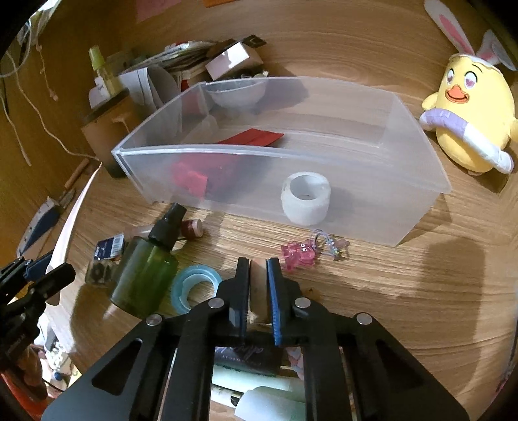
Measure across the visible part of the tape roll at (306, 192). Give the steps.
Real size ≈ 3.2 cm
Edges: (281, 195), (329, 202)
Apparent size = √((329 - 281)² + (202 - 195)²) = 49 px
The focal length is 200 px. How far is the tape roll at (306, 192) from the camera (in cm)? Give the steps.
Depth = focal length · real size / apparent size = 200 · 3.2 / 49 = 13.1 cm
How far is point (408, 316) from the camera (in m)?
0.10
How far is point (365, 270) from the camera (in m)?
0.13
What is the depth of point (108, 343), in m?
0.11
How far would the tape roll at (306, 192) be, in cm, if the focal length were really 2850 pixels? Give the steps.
Depth = focal length · real size / apparent size = 2850 · 3.2 / 49 = 186.1 cm
